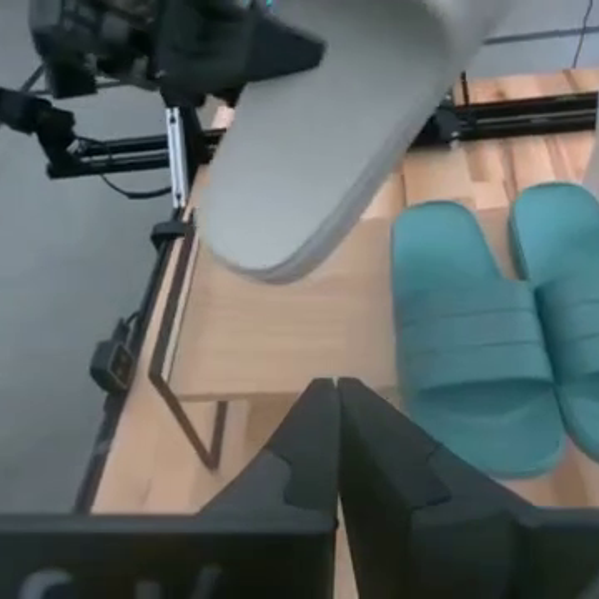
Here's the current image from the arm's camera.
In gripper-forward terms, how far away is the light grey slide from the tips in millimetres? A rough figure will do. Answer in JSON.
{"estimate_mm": 165}
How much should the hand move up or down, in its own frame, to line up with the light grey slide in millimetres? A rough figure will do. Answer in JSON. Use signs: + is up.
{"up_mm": 47}
